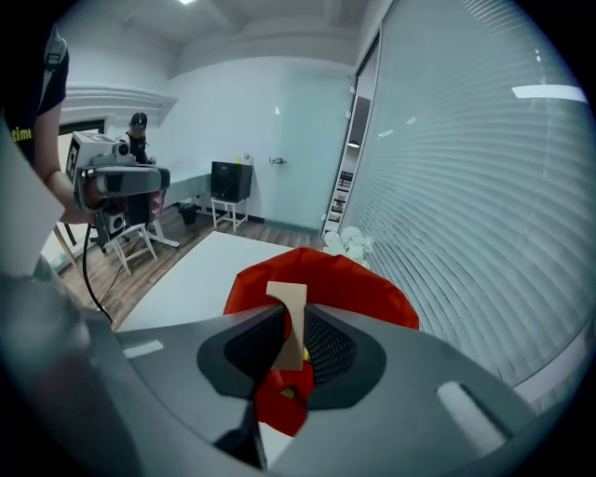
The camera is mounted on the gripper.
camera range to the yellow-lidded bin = not in view
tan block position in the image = <289, 303>
